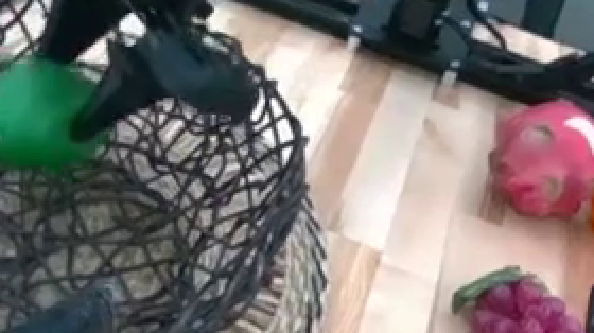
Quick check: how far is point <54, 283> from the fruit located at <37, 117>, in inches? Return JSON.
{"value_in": 3.8}
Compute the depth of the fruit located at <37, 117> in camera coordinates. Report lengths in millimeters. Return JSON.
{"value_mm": 375}
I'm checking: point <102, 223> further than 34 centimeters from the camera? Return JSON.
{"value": true}
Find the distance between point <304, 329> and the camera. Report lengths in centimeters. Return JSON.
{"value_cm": 42.3}
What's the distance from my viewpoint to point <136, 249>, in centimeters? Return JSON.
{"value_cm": 43.4}
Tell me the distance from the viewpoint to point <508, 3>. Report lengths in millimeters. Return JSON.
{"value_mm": 3074}
